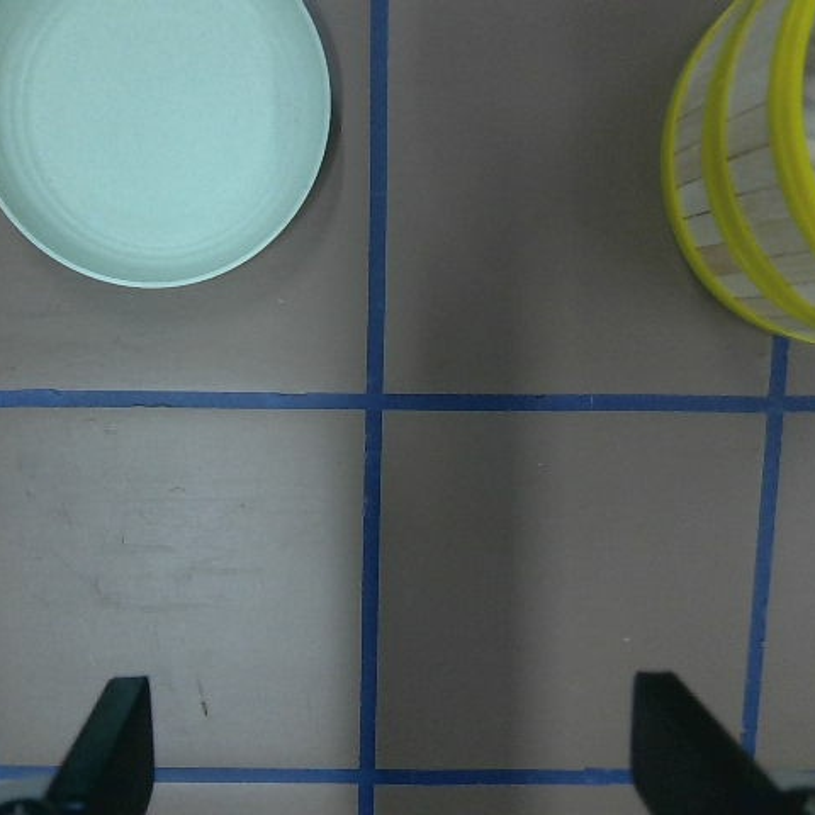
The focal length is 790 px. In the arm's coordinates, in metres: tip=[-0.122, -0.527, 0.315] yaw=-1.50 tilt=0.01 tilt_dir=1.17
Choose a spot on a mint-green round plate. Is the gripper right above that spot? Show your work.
Mint-green round plate: pixel (148, 134)
Going straight down, the gripper lands at: (351, 452)
Error right in the picture ≈ -0.115 m
Error up in the picture ≈ 0.186 m
Picture right, in the arm's axes = (cos(yaw), sin(yaw)) = (cos(-1.50), sin(-1.50)) = (0.071, -0.997)
Picture up, in the arm's axes = (-sin(yaw), cos(yaw)) = (0.997, 0.071)
Move = error right × picture right + error up × picture up = -0.115 × (0.071, -0.997) + 0.186 × (0.997, 0.071) = (0.177, 0.128) m
Target = tip + move = (-0.122, -0.527) + (0.177, 0.128) = (0.055, -0.399) m
Length of the move = √(0.177² + 0.128²) = 0.218 m
Lined up (within 0.02 m)? 0.218 ≥ 0.02, so no
